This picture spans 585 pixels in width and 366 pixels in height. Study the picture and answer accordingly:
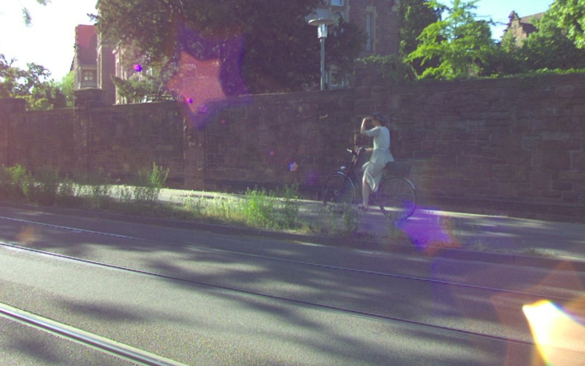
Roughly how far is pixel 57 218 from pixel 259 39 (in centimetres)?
1180

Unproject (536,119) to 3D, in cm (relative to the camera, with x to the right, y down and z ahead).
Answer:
(396, -104, 911)

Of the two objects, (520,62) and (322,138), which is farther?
(520,62)

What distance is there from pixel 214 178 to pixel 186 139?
1.25 meters

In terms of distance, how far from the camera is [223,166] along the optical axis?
42.2 ft

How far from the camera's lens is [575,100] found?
346 inches

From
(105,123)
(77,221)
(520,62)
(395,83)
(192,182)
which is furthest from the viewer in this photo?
(520,62)

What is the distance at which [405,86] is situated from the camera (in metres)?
10.2

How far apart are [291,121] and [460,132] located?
3.56 meters

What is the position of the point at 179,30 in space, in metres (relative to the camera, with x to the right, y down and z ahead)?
(-3.89, -5.08, 17.74)

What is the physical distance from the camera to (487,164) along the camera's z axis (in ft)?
31.4

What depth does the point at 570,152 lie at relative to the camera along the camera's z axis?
8894mm

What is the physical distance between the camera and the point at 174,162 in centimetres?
1376

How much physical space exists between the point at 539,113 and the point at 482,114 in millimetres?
875

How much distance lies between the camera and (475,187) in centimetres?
975

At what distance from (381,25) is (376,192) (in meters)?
30.5

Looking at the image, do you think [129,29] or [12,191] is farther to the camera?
[129,29]

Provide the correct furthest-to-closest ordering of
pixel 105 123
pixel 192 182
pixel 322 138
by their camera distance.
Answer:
pixel 105 123 → pixel 192 182 → pixel 322 138

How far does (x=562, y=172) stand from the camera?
898cm

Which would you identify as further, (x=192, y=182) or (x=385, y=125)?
(x=192, y=182)

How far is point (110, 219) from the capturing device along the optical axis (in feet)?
31.9

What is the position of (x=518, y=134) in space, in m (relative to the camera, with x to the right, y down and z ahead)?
(3.74, -0.81, 9.26)

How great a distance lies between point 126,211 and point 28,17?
12.5m
